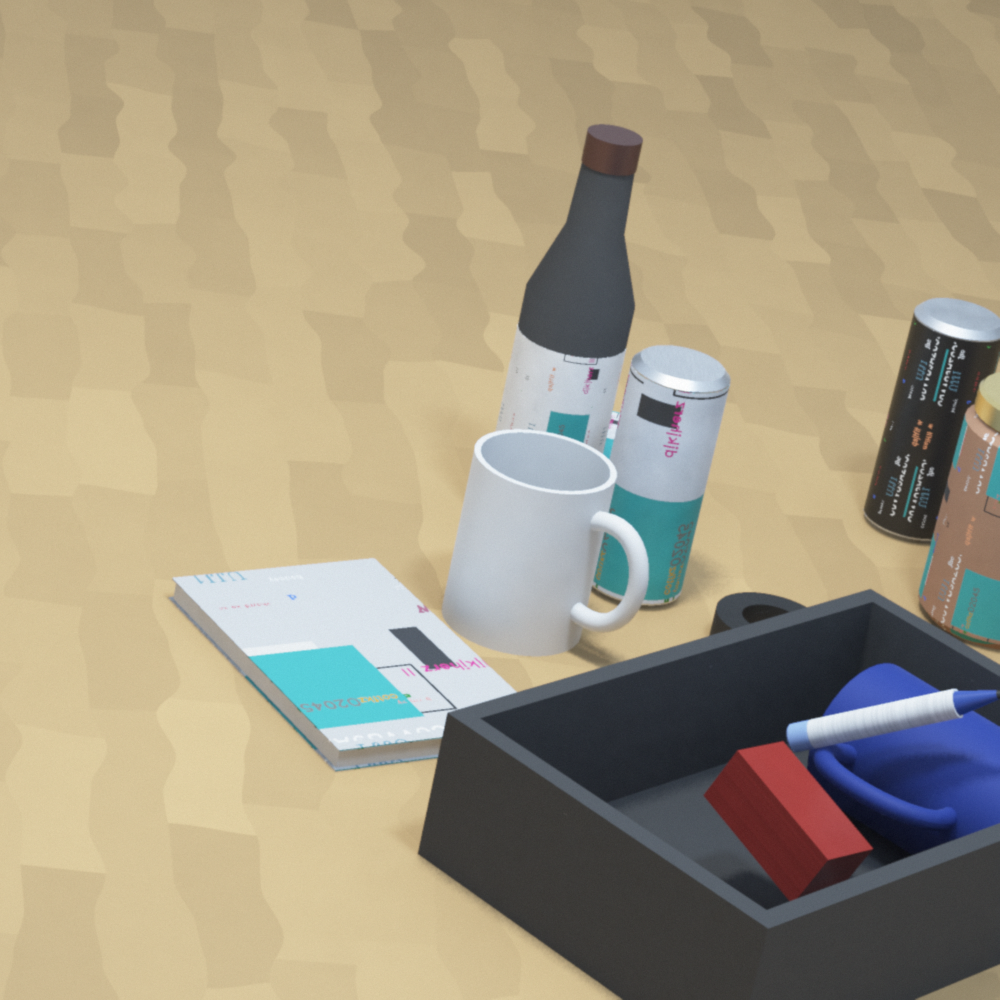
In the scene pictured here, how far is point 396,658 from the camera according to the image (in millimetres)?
1880

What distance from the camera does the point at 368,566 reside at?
1.968 meters

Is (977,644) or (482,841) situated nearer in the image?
(482,841)

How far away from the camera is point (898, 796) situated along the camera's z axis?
1.783 meters

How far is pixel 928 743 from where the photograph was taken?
5.845ft

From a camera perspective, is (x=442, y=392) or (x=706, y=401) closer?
(x=706, y=401)

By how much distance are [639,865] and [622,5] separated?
1469mm

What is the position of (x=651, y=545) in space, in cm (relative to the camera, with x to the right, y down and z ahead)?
(8.0, 2.4, 199.3)

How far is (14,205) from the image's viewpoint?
2.364m

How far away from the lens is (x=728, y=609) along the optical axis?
198.8cm

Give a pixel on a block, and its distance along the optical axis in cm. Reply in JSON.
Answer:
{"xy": [786, 820], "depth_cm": 170.2}

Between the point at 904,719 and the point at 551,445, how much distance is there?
29.1 cm

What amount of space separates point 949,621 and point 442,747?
1.431 ft

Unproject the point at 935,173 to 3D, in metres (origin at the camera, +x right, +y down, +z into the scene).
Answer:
(0.319, -0.239, 2.765)

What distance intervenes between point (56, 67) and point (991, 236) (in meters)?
0.666

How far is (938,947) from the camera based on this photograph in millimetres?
1697

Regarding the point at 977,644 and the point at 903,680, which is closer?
the point at 903,680

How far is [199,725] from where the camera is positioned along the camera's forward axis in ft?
5.924
